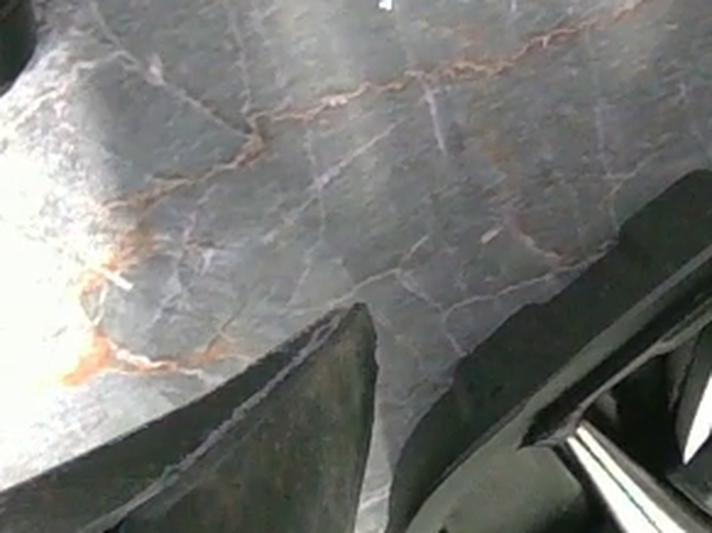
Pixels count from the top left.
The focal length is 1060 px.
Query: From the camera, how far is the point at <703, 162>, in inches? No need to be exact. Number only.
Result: 6
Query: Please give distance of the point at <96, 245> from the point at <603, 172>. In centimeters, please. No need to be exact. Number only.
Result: 7
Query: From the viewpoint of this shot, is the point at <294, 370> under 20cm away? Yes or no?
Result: yes
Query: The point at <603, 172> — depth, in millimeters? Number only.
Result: 163
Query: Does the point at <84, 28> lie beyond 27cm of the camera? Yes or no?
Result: no
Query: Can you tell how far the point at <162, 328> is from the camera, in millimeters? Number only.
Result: 165
